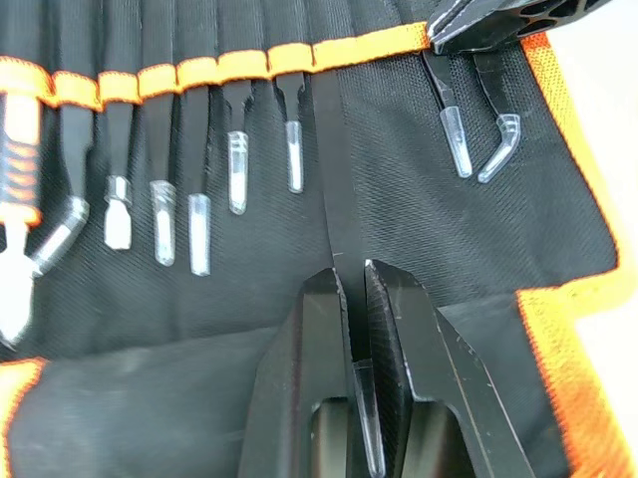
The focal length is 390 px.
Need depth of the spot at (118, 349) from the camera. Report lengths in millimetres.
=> Approximately 95 mm.
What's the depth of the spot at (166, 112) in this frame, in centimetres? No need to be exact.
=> 11 cm or so.
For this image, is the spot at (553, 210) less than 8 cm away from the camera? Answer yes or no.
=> no
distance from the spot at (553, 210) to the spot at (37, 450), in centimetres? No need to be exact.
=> 14 cm or so.
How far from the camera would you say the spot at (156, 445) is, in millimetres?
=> I'd say 84 mm.
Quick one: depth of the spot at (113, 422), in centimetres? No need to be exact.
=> About 9 cm.
